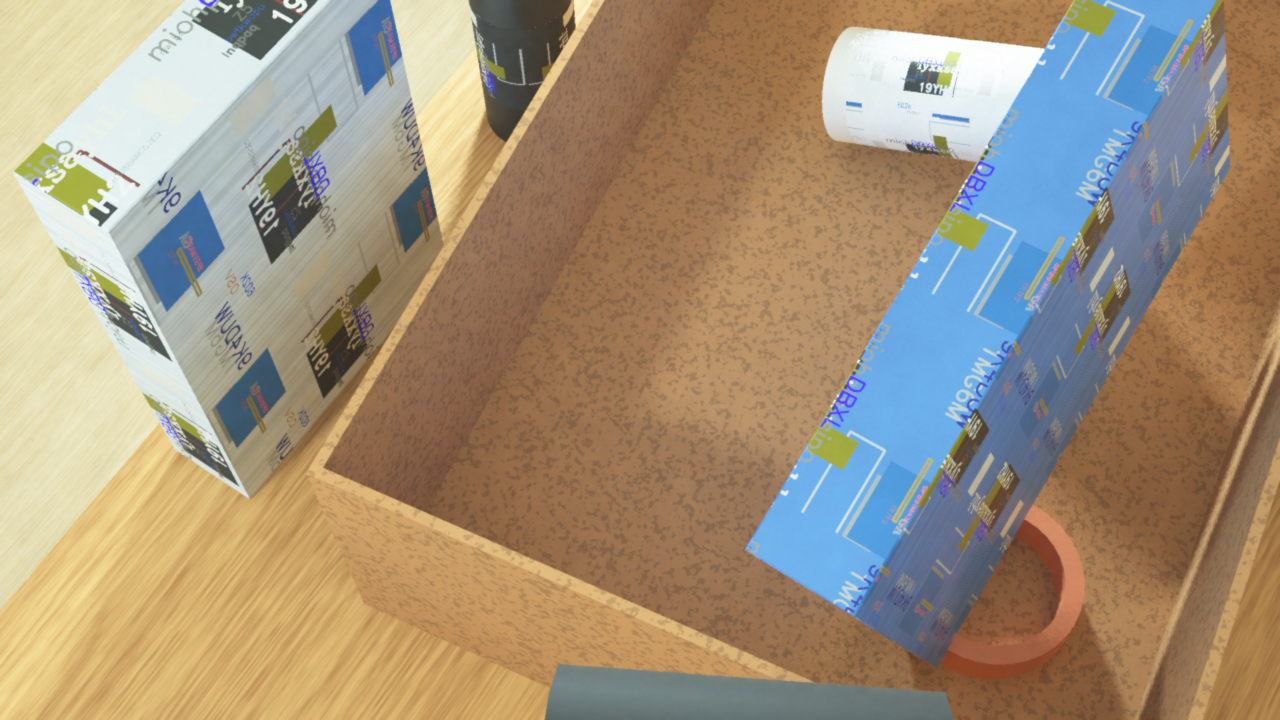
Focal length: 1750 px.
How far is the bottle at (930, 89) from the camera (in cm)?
99.4
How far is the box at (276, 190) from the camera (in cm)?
86.6
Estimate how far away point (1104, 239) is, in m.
0.76
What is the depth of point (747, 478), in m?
0.97
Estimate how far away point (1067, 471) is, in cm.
97.1
